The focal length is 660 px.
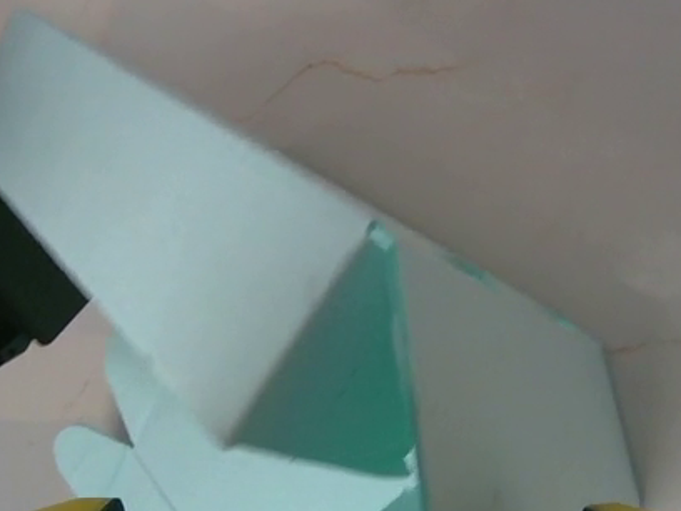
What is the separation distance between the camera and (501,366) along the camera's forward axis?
0.362 feet

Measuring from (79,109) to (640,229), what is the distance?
135mm

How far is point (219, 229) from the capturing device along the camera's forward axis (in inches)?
4.09

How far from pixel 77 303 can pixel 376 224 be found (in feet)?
0.498

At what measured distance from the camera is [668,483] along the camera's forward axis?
0.484 ft

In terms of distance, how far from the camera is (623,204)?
168 mm

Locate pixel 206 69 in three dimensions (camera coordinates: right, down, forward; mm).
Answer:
(-62, -85, 307)

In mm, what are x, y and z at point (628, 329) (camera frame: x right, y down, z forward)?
(71, 18, 161)

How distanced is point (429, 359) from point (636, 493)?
0.307ft

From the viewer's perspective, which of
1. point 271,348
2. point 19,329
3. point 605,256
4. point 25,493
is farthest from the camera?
point 25,493

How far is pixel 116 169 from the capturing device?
0.412 feet

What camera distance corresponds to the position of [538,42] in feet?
0.636

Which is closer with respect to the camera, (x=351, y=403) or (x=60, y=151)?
(x=351, y=403)

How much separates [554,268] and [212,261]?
0.108 metres

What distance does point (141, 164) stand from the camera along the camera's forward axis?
121 millimetres

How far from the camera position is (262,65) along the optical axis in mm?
279

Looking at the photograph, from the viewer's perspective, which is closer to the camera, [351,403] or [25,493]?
[351,403]

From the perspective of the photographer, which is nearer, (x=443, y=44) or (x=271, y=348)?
(x=271, y=348)

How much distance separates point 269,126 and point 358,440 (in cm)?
18.5

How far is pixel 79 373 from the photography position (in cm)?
33.4

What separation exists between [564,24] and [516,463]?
0.135 metres

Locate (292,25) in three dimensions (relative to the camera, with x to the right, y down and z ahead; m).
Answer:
(-0.019, -0.092, 0.270)

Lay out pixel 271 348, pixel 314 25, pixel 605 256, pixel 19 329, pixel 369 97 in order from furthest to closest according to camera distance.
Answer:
1. pixel 314 25
2. pixel 369 97
3. pixel 19 329
4. pixel 605 256
5. pixel 271 348
